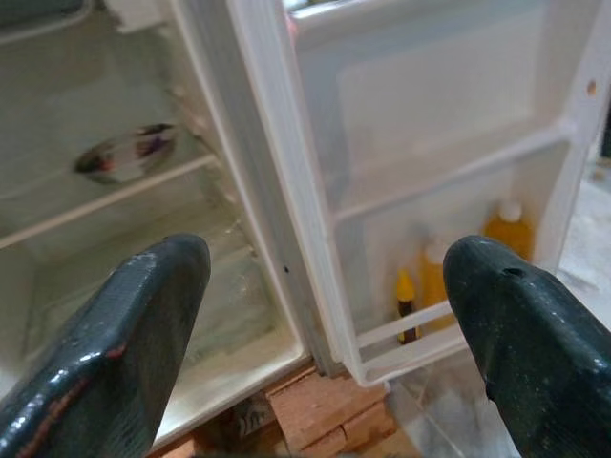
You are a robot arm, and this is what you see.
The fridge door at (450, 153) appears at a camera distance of 46.7 cm.
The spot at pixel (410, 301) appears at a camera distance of 60.4 cm.
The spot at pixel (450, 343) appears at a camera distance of 63.4 cm.
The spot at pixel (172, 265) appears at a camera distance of 7.8 cm.
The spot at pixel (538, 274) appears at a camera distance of 7.4 cm.
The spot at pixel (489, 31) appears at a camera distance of 40.5 cm.
